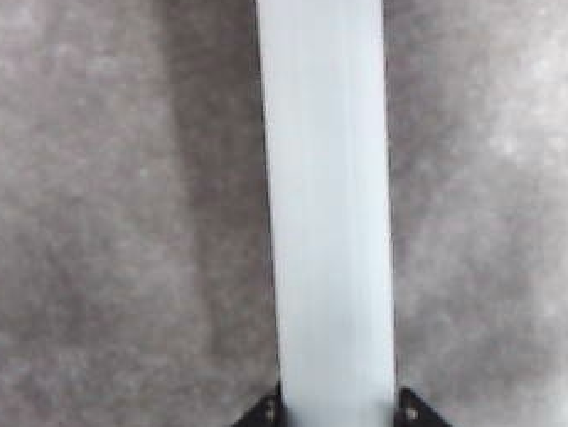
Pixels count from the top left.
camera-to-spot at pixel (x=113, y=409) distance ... 5.2 inches
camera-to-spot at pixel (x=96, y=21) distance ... 5.2 inches
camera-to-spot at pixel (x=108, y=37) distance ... 5.2 inches
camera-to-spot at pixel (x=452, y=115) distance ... 5.2 inches
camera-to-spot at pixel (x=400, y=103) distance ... 5.2 inches
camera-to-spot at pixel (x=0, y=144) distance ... 5.2 inches
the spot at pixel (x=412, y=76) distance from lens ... 5.2 inches
